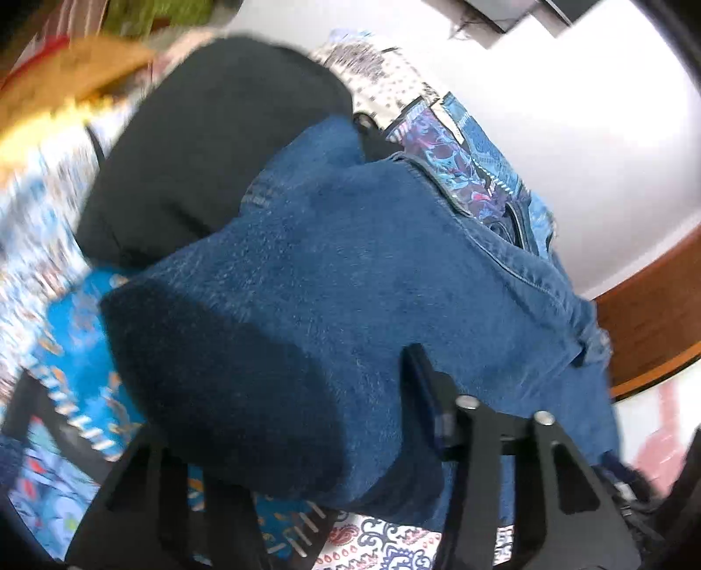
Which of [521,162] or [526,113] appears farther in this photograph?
[521,162]

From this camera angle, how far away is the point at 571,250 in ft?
4.393

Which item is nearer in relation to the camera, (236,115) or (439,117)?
(236,115)

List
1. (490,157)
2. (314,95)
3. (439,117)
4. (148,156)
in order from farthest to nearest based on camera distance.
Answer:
(490,157)
(439,117)
(314,95)
(148,156)

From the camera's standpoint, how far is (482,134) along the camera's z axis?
0.472 m

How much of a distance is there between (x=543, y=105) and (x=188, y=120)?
1.381 metres

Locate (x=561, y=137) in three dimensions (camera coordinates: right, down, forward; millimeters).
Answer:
(1018, -708, 862)

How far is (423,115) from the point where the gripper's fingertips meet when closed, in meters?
0.378

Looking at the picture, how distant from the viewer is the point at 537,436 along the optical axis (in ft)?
0.170

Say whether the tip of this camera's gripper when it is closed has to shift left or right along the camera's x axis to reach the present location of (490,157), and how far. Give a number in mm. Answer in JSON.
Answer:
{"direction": "right", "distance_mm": 282}

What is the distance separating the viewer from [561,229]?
1.260 metres

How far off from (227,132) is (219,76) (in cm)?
6.4

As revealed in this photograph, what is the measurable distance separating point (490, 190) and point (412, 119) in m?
0.192

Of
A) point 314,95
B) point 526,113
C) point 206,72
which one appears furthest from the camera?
point 526,113

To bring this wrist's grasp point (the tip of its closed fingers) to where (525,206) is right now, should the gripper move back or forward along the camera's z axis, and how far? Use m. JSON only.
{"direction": "forward", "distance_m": 0.337}

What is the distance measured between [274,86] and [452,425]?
0.713 feet

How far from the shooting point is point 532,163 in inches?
40.94

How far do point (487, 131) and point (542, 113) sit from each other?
1.015 ft

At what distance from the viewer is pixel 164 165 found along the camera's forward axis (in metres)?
0.090

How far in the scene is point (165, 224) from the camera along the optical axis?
3.78 inches

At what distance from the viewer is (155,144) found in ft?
0.290

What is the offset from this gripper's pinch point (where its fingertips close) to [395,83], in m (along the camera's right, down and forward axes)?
(0.066, -0.336, 0.190)

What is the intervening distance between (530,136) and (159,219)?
1.428 meters

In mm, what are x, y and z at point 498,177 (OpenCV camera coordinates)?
(284, -204, 436)

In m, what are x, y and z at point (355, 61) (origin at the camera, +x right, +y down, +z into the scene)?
(0.006, -0.304, 0.278)

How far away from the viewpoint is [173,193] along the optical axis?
0.303 feet

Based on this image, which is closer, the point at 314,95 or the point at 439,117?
the point at 314,95
